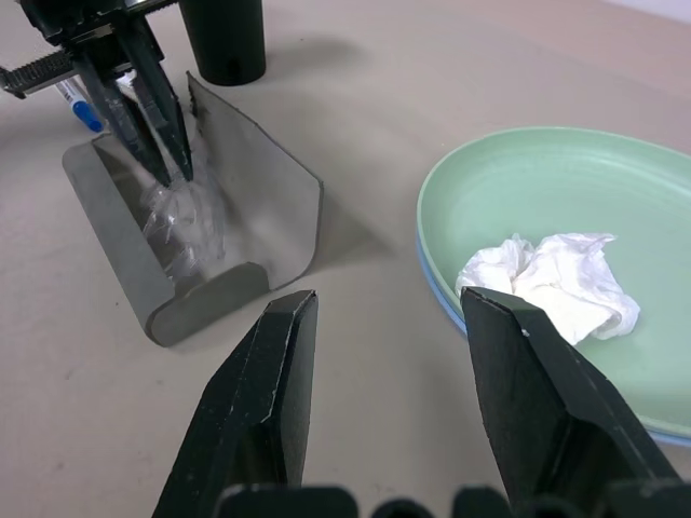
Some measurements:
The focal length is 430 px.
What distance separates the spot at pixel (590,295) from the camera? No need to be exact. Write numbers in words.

One hundred seventy millimetres

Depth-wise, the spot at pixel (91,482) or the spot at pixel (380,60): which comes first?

The spot at pixel (91,482)

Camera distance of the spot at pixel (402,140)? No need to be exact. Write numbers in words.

Three hundred three millimetres

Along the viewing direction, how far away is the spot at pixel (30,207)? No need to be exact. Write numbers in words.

Two hundred fifty-five millimetres

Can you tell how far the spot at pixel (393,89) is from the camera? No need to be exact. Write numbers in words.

Three hundred fifty-seven millimetres

